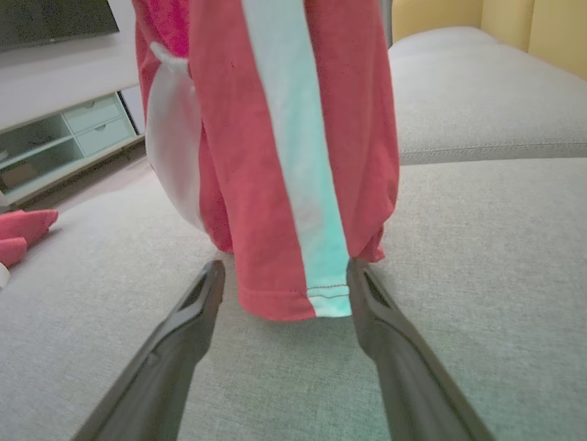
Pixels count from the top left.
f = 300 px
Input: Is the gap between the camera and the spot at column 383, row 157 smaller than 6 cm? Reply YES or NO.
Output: NO
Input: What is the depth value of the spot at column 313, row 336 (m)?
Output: It's 0.181 m away.
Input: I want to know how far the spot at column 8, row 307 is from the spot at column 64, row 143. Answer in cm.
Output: Around 210.3 cm, point to point.
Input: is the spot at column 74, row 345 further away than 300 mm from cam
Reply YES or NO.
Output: NO
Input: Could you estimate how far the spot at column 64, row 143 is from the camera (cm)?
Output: Roughly 191.2 cm.
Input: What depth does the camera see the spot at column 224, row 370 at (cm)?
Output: That's 17.5 cm.
